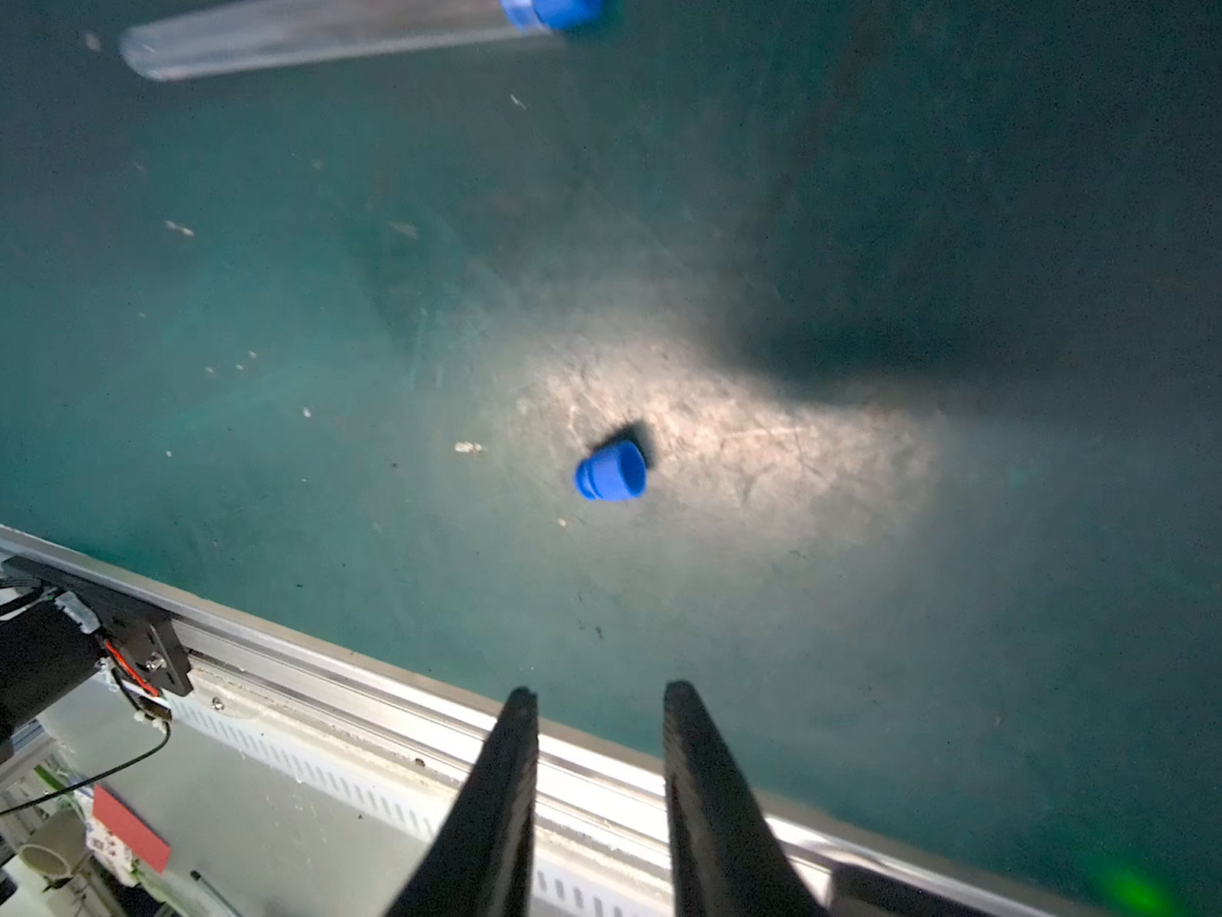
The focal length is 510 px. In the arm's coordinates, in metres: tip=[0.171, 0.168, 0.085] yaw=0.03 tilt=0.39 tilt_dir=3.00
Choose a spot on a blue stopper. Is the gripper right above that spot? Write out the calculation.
Blue stopper: at (612, 472)
Going straight down, the gripper lands at: (683, 513)
Error right in the image: about -0.021 m
Error up in the image: about 0.013 m
Image right, in the arm's axes = (cos(yaw), sin(yaw)) = (cos(0.03), sin(0.03)) = (1.000, 0.030)
Image up, in the arm's axes = (-sin(yaw), cos(yaw)) = (-0.030, 1.000)
Move = error right * image right + error up * image up = -0.021 * (1.000, 0.030) + 0.013 * (-0.030, 1.000) = (-0.021, 0.012) m
Target = tip + move = (0.171, 0.168) + (-0.021, 0.012) = (0.150, 0.180) m
Length of the move = sqrt((-0.021)^2 + 0.012^2) = 0.024 m
Lined up (within 0.02 m)? 0.024 >= 0.02, so no
